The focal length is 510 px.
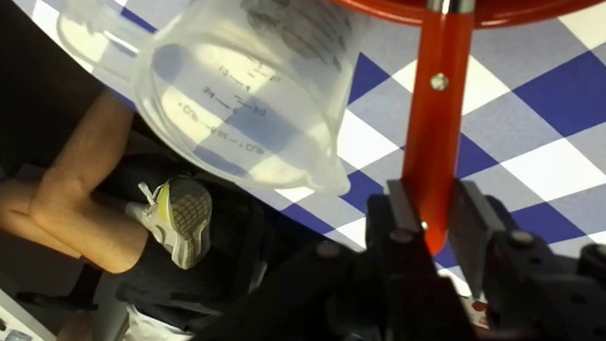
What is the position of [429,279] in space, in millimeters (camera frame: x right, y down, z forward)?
(26, 22, 103)

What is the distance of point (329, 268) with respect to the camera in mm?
113

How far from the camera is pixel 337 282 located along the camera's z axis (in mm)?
108

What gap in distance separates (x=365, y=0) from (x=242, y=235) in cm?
125.7

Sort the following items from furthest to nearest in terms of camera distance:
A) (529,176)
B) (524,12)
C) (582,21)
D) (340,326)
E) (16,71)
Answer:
(16,71) → (529,176) → (582,21) → (524,12) → (340,326)

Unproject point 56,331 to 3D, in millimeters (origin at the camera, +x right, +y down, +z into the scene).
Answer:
(-804, 526, 1730)

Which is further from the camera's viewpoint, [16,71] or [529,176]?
[16,71]

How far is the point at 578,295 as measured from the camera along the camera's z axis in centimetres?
9.7

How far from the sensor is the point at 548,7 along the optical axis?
0.151m

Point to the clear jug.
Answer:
(239, 95)

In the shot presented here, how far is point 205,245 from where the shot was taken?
124.9 centimetres

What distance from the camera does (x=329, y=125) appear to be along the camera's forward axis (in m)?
0.190

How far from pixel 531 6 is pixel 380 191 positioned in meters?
0.218

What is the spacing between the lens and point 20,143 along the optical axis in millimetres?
2447

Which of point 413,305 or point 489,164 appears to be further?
point 489,164

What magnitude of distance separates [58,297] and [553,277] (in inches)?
69.28

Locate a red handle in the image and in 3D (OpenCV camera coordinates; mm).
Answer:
(439, 82), at (40, -26, 146)

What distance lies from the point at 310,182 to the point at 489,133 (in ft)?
0.406

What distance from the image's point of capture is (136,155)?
123.4 centimetres
